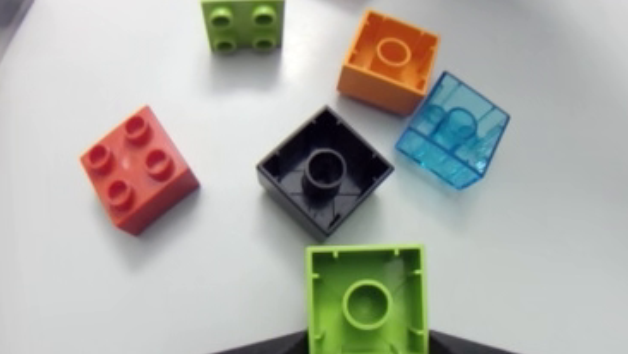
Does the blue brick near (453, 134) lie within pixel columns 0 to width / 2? no
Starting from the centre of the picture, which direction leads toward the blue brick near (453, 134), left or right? right
